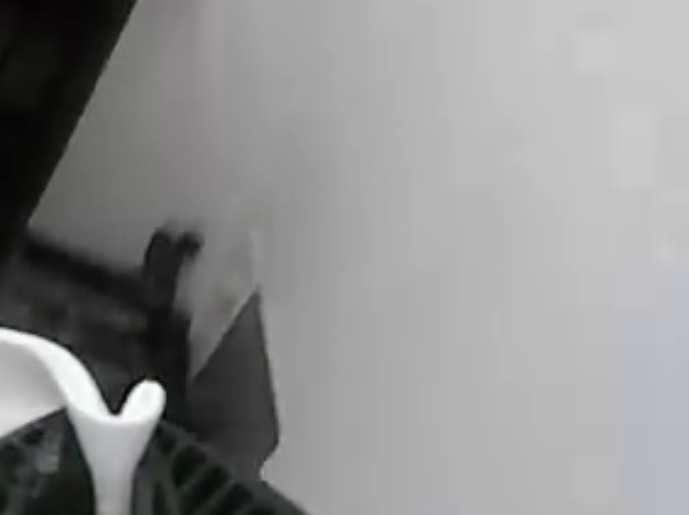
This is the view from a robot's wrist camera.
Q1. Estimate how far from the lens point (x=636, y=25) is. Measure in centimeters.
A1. 79.3 cm from the camera.

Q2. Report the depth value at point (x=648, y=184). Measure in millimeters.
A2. Point (x=648, y=184) sits about 741 mm away.

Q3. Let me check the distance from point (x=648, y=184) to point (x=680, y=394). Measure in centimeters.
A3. Just about 14.4 cm.

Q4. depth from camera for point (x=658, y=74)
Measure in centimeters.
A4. 75.8 cm from the camera.

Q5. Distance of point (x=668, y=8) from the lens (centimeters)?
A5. It's 76.7 cm away.

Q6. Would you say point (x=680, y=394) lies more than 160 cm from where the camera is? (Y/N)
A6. N

